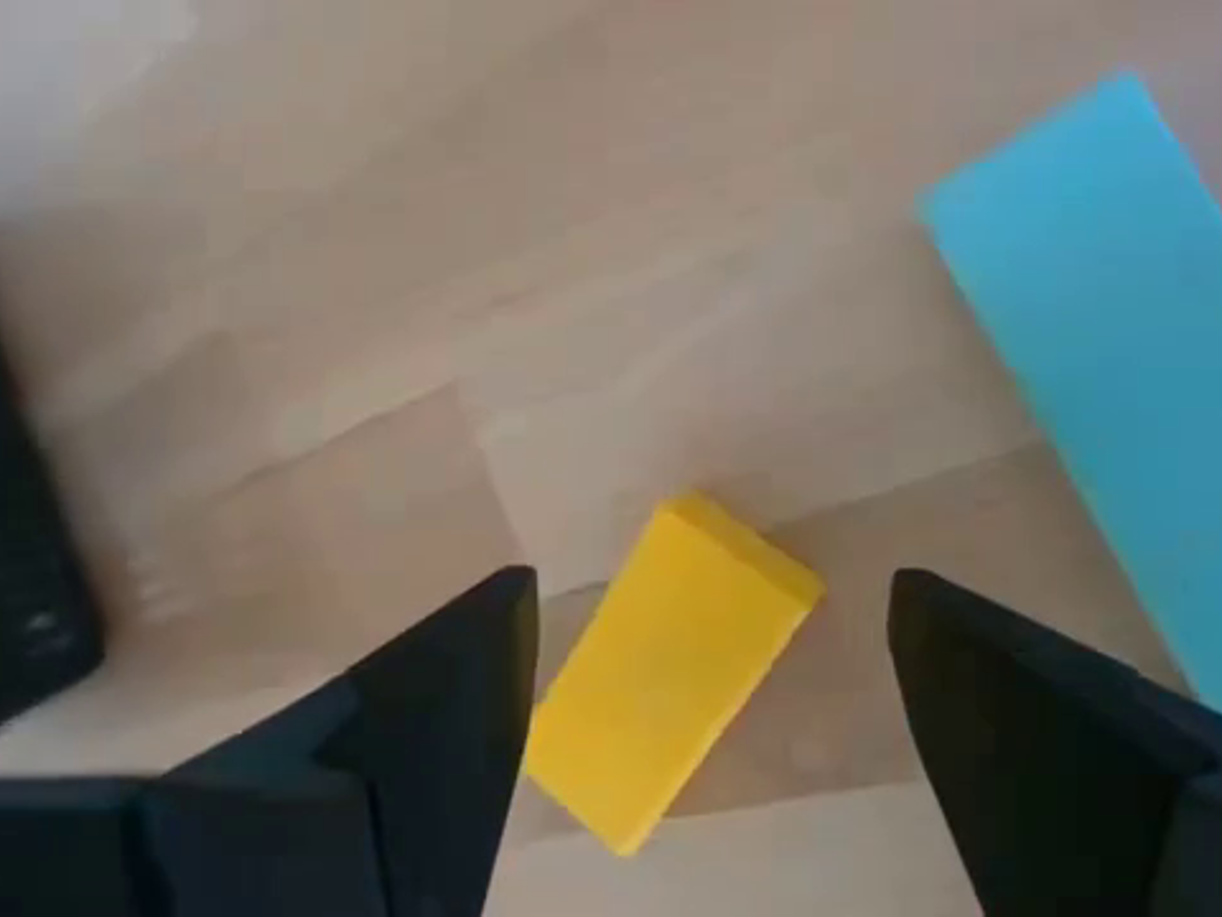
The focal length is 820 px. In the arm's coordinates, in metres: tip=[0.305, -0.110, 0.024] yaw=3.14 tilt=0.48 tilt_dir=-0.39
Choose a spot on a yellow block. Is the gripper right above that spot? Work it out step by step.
Yellow block: pixel (668, 668)
Going straight down, the gripper lands at: (803, 521)
Offset right in the picture ≈ -0.016 m
Offset up in the picture ≈ -0.021 m
Picture right, in the arm's axes = (cos(yaw), sin(yaw)) = (cos(3.14), sin(3.14)) = (-1.000, 0.002)
Picture up, in the arm's axes = (-sin(yaw), cos(yaw)) = (-0.002, -1.000)
Move = offset right × picture right + offset up × picture up = -0.016 × (-1.000, 0.002) + (-0.021) × (-0.002, -1.000) = (0.016, 0.021) m
Goal = tip + move = (0.305, -0.110) + (0.016, 0.021) = (0.321, -0.089) m
Length of the move = √(0.016² + 0.021²) = 0.026 m
Lined up (within 0.02 m)? 0.026 ≥ 0.02, so no
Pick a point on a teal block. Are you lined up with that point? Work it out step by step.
Teal block: pixel (1167, 419)
Going straight down, the gripper lands at: (803, 521)
Offset right in the picture ≈ 0.051 m
Offset up in the picture ≈ 0.023 m
Picture right, in the arm's axes = (cos(yaw), sin(yaw)) = (cos(3.14), sin(3.14)) = (-1.000, 0.002)
Picture up, in the arm's axes = (-sin(yaw), cos(yaw)) = (-0.002, -1.000)
Move = offset right × picture right + offset up × picture up = 0.051 × (-1.000, 0.002) + 0.023 × (-0.002, -1.000) = (-0.051, -0.023) m
Goal = tip + move = (0.305, -0.110) + (-0.051, -0.023) = (0.254, -0.133) m
Length of the move = √((-0.051)² + (-0.023)²) = 0.056 m
Lined up (within 0.02 m)? 0.056 ≥ 0.02, so no
